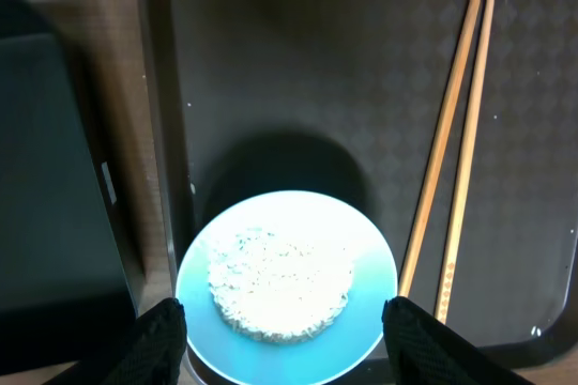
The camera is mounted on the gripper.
| L/R of the round bowl located at (x=366, y=266) w.r.t. gripper | Right |
| the round bowl located at (x=366, y=266) z-depth | 215 millimeters |
